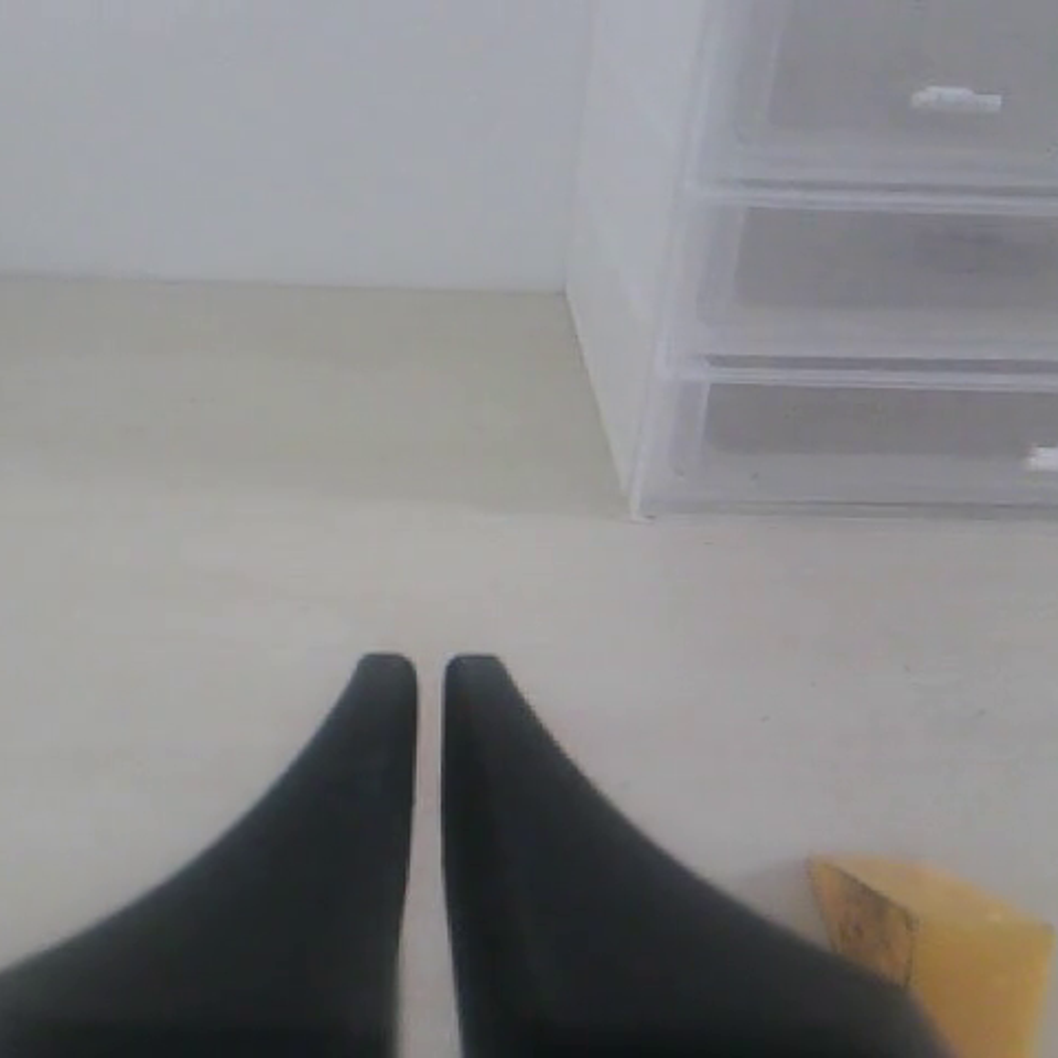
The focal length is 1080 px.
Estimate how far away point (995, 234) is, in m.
0.42
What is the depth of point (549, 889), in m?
0.07
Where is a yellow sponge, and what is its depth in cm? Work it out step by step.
Location: (973, 957)
Edges: (819, 898), (1042, 1009)
Span in pixels = sqrt((1042 - 819)^2 + (1009 - 898)^2) = 249 px
Physical span: about 6.3 cm
Distance from the camera = focal length * physical span / span in pixels = 1080 * 6.3 / 249 = 27.3 cm
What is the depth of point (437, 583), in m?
0.43
